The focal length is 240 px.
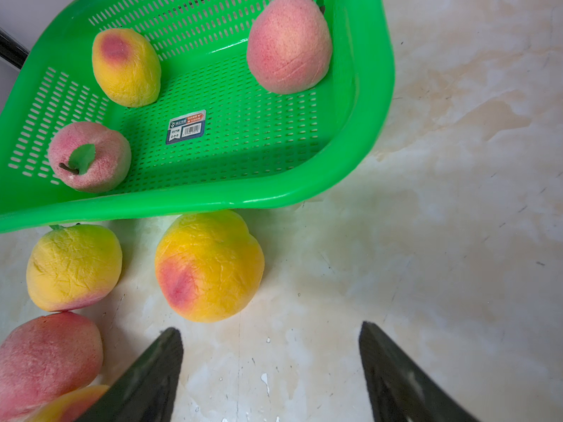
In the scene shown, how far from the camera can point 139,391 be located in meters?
0.065

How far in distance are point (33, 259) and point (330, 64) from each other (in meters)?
0.316

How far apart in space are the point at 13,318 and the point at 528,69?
584 mm

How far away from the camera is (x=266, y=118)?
0.826 ft

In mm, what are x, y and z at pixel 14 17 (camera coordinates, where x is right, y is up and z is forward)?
(-567, 381, 465)

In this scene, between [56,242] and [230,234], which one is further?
[56,242]

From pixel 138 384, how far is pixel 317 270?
144mm

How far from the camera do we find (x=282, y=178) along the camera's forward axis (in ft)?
0.392

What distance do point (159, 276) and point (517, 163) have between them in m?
0.257

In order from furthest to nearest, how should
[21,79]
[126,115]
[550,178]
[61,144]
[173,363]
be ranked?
[126,115], [21,79], [61,144], [550,178], [173,363]

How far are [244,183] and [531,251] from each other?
18.1 centimetres

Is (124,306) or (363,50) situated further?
(124,306)

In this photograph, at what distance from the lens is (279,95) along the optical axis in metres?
0.255

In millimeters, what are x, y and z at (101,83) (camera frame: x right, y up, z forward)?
(-212, 140, 267)

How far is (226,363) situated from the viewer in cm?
19.6

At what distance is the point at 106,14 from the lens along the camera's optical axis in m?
0.269

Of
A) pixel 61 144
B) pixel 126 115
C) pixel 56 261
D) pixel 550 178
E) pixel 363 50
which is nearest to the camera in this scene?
pixel 363 50

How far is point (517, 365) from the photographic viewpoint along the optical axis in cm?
14.6

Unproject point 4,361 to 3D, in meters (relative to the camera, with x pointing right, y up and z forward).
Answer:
(-0.212, -0.108, 0.174)

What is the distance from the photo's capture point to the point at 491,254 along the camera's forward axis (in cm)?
16.2

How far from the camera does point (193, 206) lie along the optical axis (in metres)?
0.131

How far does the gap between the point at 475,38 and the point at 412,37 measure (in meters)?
0.049
